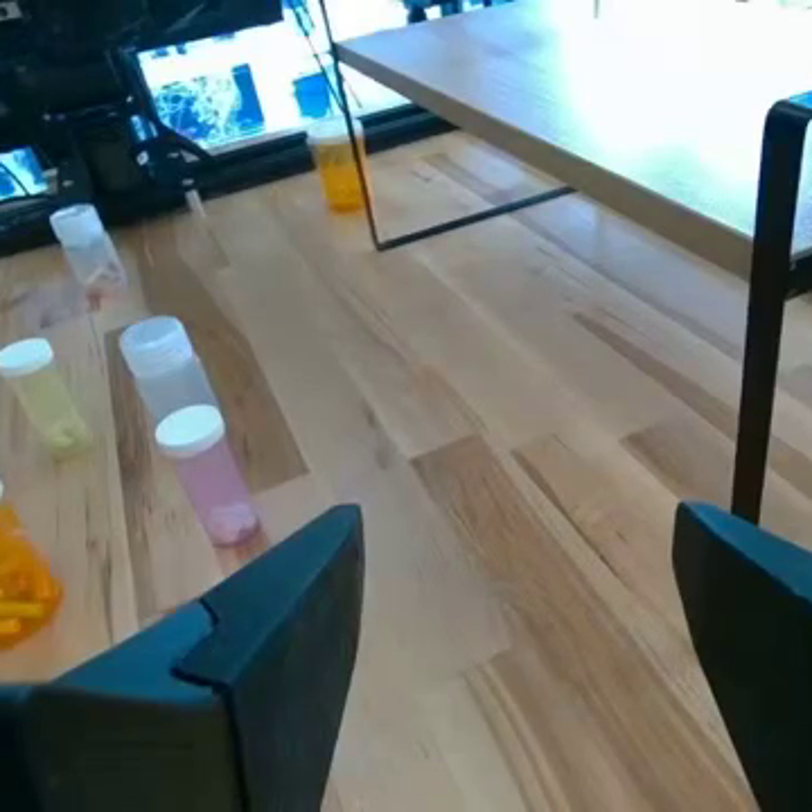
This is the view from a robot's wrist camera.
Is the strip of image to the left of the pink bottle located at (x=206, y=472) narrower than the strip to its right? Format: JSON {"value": "yes"}
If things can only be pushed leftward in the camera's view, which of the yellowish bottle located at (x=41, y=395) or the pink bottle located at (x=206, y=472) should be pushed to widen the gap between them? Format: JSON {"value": "the yellowish bottle"}
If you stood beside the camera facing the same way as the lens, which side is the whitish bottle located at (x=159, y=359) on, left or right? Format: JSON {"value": "left"}
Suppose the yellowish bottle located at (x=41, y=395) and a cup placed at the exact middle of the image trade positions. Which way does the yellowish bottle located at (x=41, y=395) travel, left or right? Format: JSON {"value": "right"}
